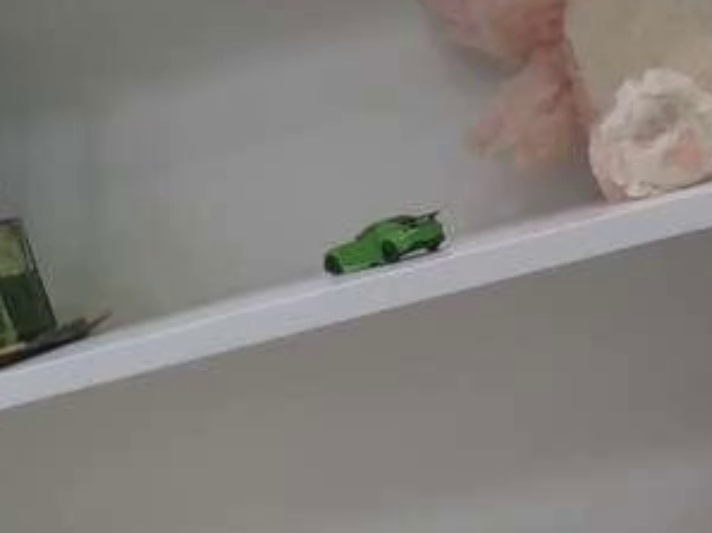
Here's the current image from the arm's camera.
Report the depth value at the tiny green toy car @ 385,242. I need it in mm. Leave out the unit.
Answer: 529
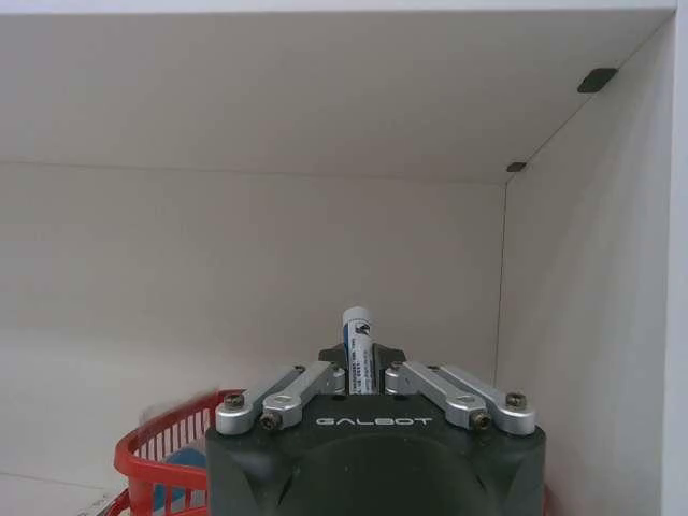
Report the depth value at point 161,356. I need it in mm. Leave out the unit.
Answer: 409
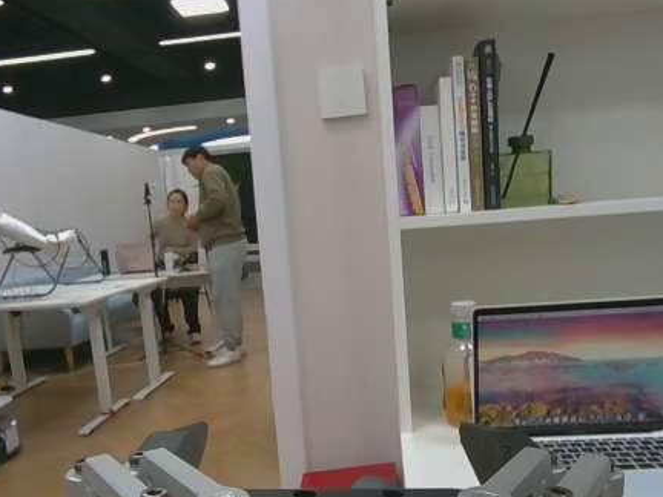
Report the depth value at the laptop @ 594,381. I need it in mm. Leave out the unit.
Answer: 856
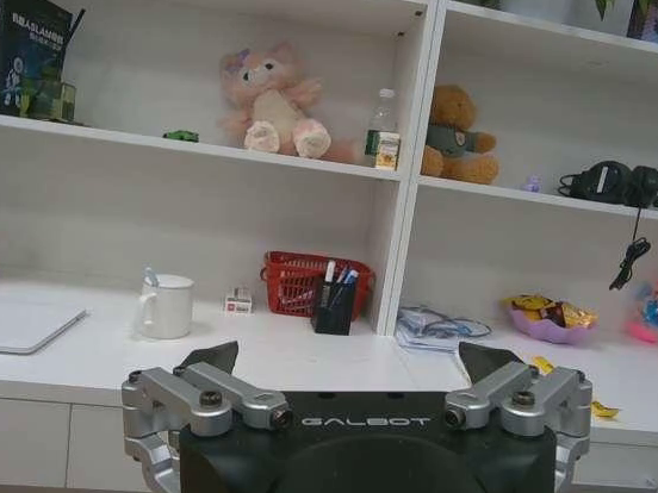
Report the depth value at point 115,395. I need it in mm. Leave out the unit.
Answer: 600
